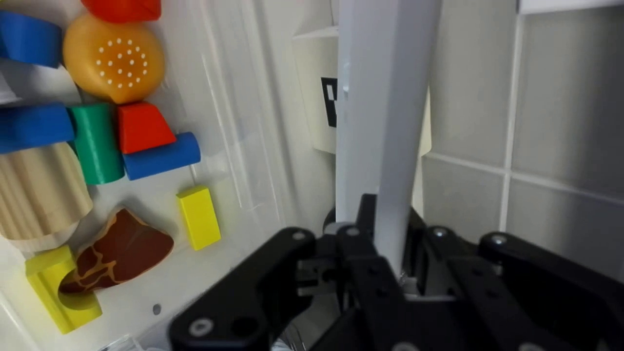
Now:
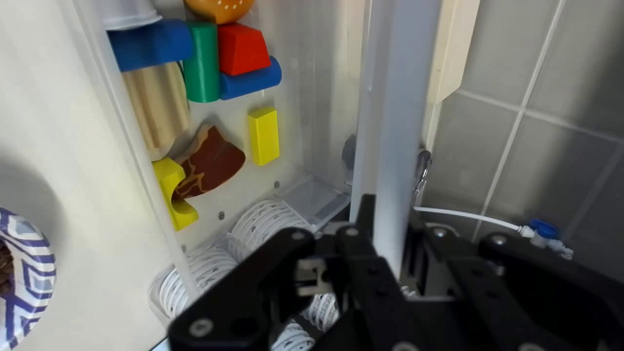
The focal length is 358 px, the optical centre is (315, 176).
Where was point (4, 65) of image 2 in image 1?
out of view
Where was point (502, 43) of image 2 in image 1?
[466, 99]
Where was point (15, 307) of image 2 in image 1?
out of view
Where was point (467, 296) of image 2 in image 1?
on the gripper
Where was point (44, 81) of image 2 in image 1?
out of view
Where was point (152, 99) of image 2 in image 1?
[38, 183]
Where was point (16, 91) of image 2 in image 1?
out of view
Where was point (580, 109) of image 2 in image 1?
[574, 167]
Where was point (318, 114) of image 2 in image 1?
[274, 190]
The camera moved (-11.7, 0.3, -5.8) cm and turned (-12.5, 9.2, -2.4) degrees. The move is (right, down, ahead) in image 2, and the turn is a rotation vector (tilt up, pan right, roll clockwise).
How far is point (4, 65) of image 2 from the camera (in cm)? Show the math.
Match in image 1: out of view, so can't triangulate
Estimated depth ≈ 22.2 cm
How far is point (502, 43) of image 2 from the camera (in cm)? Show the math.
Match in image 1: (466, 99)
Lens distortion: small
With the camera's turn undone = (466, 99) rotated by (12.5, -9.2, 2.4) degrees = (415, 24)
Parallax in x = 415 - 502 = -87 px
Pixels from centre = 415 - 315 = 100 px
Depth = (focal length * move right - pixels from centre * move ahead) / parallax = (358 * (-11.7) - 100 * (-5.8)) / (-87) = (-4188.6 - (-580)) / (-87) = -3608.6 / (-87) = 41.5 cm
